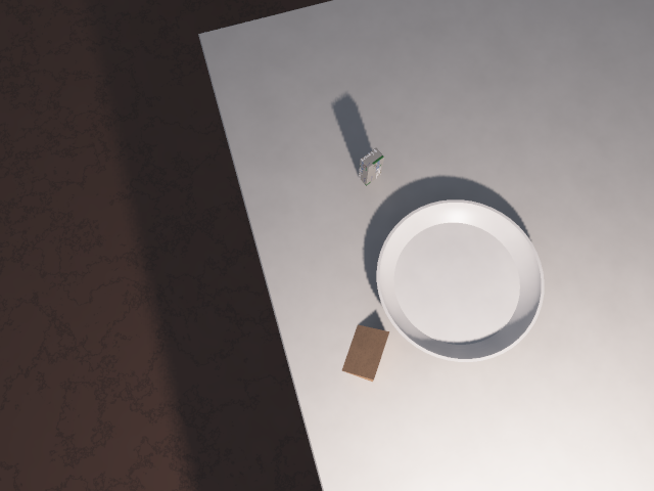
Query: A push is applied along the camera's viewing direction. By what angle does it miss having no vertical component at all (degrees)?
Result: 73
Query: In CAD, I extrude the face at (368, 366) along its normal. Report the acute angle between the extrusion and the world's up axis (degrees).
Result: 34
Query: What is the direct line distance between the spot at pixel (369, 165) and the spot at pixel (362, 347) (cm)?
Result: 26.3
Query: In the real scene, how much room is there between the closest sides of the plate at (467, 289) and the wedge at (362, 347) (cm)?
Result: 1.0
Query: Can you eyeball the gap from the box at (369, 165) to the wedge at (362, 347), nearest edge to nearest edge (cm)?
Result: 21.8
